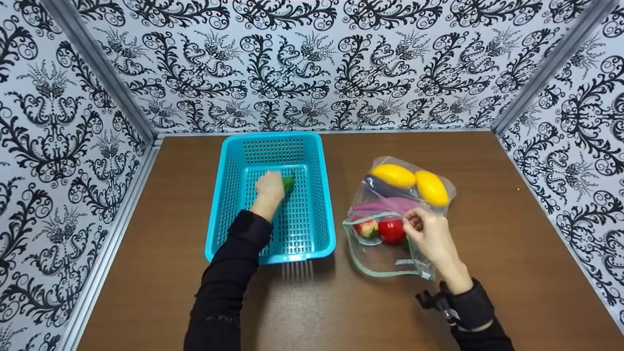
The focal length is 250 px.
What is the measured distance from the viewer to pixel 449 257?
413 millimetres

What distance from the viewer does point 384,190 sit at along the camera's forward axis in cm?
66.8

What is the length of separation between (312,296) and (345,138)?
54.2 cm

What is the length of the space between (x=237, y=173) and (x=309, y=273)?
0.326m

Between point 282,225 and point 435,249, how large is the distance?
36.1 cm

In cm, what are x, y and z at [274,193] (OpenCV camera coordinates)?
(-7.2, 4.1, 51.6)

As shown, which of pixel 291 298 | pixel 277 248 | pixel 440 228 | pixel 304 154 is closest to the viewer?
pixel 440 228

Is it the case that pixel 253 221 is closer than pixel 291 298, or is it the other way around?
pixel 253 221

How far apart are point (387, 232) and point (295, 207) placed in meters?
0.241

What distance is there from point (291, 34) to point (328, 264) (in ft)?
1.792

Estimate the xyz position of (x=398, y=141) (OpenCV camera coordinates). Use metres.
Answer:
(0.305, -0.109, 0.882)

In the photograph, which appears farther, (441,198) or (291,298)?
(441,198)

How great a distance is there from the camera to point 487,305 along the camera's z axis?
0.397 metres

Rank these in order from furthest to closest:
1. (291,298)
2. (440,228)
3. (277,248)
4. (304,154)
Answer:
(304,154), (277,248), (291,298), (440,228)

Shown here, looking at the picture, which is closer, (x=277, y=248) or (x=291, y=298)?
(x=291, y=298)

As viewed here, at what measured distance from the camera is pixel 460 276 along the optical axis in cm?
40.5

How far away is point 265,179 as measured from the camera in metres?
0.545

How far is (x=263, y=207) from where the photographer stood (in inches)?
19.13

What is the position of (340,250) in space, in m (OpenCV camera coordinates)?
(0.072, 0.186, 0.614)

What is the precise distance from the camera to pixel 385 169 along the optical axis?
0.707 meters

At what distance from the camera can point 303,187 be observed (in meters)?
0.717

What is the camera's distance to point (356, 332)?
510mm

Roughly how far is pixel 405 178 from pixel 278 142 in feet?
1.194
